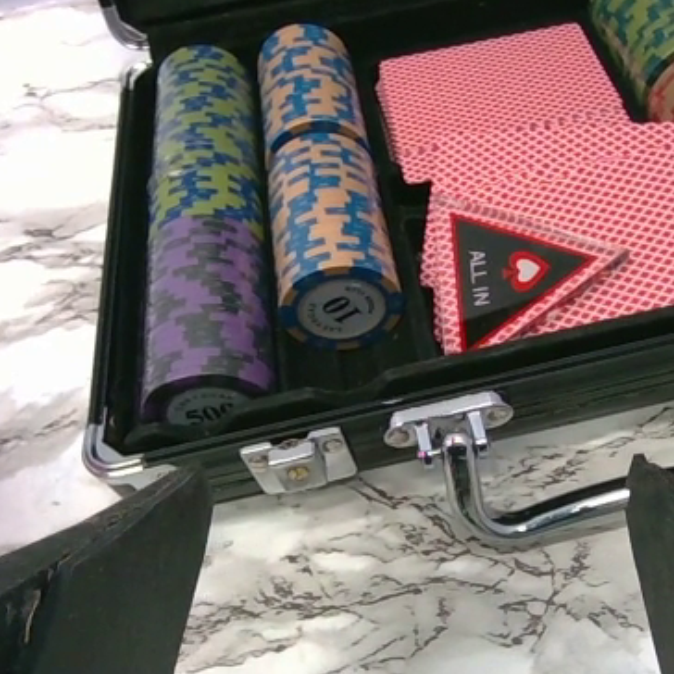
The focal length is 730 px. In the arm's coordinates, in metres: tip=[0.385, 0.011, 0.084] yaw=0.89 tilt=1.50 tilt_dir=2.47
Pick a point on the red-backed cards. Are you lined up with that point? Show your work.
Red-backed cards: at (497, 89)
Spot straight below the gripper: (452, 605)
Offset right in the picture: about 0.025 m
Offset up in the picture: about 0.199 m
Picture right, in the arm's axes = (cos(yaw), sin(yaw)) = (cos(0.89), sin(0.89)) = (0.629, 0.777)
Picture up, in the arm's axes = (-sin(yaw), cos(yaw)) = (-0.777, 0.629)
Move = offset right * picture right + offset up * picture up = 0.025 * (0.629, 0.777) + 0.199 * (-0.777, 0.629) = (-0.139, 0.145) m
Target = tip + move = (0.385, 0.011) + (-0.139, 0.145) = (0.246, 0.156) m
Length of the move = sqrt((-0.139)^2 + 0.145^2) = 0.201 m
Lined up (within 0.02 m)? 0.201 >= 0.02, so no
